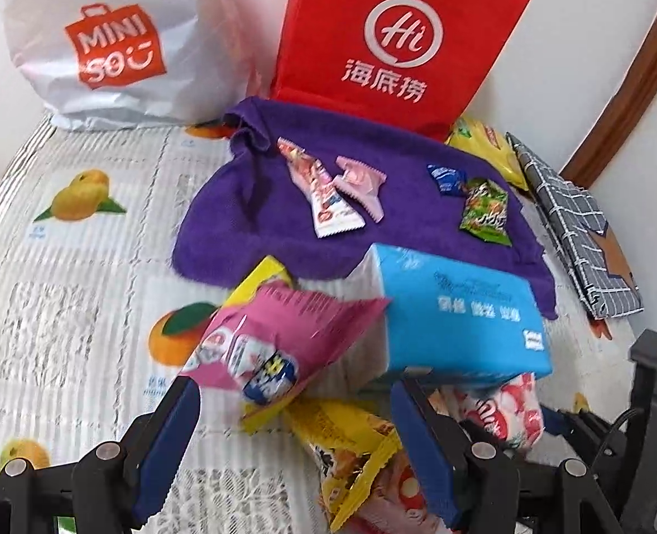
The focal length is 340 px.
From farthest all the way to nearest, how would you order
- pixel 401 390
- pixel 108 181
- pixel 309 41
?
pixel 309 41, pixel 108 181, pixel 401 390

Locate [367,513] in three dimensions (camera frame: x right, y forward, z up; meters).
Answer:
(0.024, 0.148, -0.129)

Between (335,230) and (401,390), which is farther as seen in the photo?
(335,230)

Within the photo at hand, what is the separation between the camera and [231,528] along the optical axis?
141 mm

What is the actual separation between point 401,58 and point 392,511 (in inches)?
15.47

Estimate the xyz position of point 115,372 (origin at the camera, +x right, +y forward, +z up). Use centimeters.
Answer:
(-12.8, 17.2, -6.3)

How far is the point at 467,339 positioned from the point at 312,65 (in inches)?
11.88

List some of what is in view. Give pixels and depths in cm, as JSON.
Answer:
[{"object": "purple cloth", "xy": [385, 219], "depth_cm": 32.3}, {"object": "red paper bag", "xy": [389, 29], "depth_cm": 28.7}, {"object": "yellow packet", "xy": [346, 442], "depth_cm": 16.0}, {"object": "white Miniso bag", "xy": [116, 23], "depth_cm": 19.7}, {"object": "fruit-print tablecloth", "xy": [78, 296], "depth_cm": 19.0}, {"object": "pink packet", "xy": [279, 336], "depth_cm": 16.1}]

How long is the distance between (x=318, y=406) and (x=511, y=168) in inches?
18.56

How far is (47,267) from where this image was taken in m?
0.192

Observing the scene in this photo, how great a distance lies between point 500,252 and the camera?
0.350m

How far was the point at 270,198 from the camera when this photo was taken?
0.955 feet

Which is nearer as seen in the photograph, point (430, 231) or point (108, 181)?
point (108, 181)

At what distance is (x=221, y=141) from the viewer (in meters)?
0.327

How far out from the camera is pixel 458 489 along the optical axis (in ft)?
0.204

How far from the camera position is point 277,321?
16.2cm

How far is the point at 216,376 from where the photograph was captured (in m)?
0.173

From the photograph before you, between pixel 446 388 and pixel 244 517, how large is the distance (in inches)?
5.86
